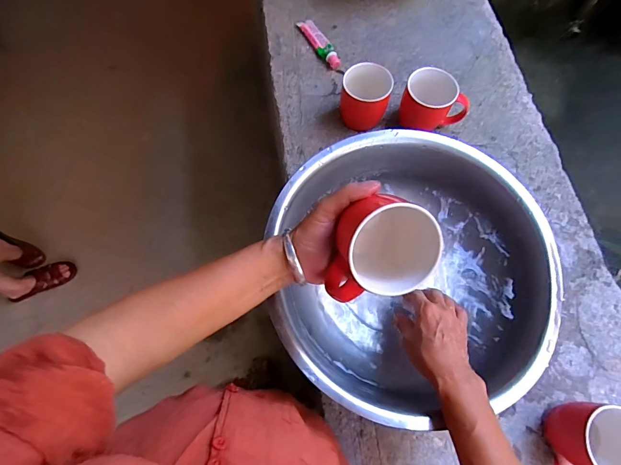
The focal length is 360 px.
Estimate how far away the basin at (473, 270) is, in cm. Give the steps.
Edge pixels: (413, 130), (413, 430)
Physical span ≈ 39.6 cm
Span in the image = 430 − 130 = 300 px
Depth = focal length × physical span / span in the image = 360 × 39.6 / 300 = 47.5 cm
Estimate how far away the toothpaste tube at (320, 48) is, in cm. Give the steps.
Edge pixels: (303, 21), (338, 69)
Physical span ≈ 11.5 cm
Span in the image = √((338 − 303)² + (69 − 21)²) = 59 px
Depth = focal length × physical span / span in the image = 360 × 11.5 / 59 = 70.2 cm
